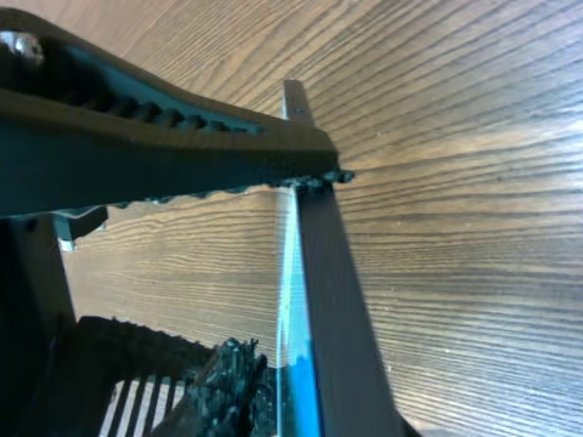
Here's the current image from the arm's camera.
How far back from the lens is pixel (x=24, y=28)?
approx. 0.076 meters
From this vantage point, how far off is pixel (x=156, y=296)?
approx. 0.469 meters
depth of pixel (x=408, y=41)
approx. 0.227 meters
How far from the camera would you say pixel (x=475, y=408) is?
approx. 0.211 meters
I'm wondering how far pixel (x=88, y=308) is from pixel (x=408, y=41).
approx. 0.634 meters
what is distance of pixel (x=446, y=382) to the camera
approx. 0.222 meters
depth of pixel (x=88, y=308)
approx. 0.647 meters
